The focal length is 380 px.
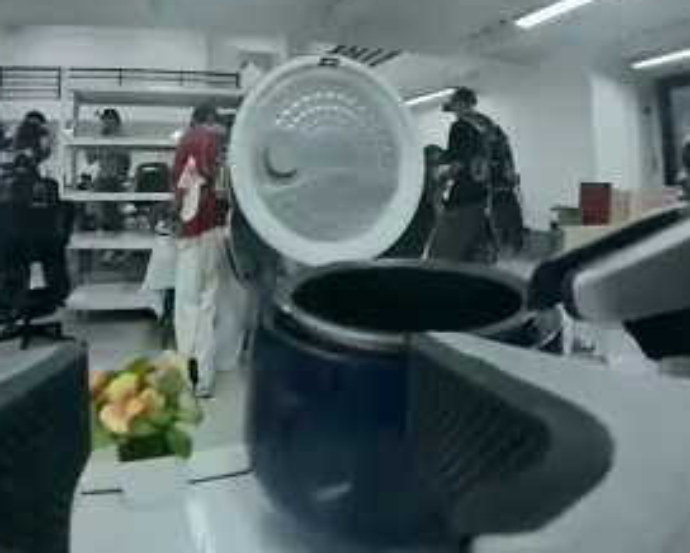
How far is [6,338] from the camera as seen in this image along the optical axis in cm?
194.5

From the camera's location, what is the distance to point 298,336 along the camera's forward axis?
28.7 centimetres

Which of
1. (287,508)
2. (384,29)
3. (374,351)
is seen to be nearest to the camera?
(374,351)

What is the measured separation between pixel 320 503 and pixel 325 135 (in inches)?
15.25

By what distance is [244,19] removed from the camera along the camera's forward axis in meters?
3.029

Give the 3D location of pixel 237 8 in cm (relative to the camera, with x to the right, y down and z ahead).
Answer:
(-96.6, -256.4, 296.7)

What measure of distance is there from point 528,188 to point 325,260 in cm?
534.7

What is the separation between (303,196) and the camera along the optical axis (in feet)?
1.508

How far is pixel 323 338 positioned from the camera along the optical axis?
0.915 feet

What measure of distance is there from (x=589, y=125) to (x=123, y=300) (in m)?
5.634

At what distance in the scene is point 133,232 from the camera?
2990 mm

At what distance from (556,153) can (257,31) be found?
162.00 inches

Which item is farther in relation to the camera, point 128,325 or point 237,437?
point 128,325

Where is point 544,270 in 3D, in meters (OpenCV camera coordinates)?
(0.104, 0.001, 0.202)

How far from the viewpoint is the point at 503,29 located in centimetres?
393.9

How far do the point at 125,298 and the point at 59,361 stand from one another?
3186 millimetres

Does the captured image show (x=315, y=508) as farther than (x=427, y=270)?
No

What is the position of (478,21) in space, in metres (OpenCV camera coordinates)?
(1.680, -2.767, 3.744)

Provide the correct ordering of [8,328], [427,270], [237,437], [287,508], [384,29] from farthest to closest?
[384,29], [8,328], [237,437], [427,270], [287,508]

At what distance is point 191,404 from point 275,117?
330 mm

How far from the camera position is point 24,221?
1.643m

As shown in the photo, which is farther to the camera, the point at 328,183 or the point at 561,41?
the point at 561,41

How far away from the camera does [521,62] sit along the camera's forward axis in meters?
4.655
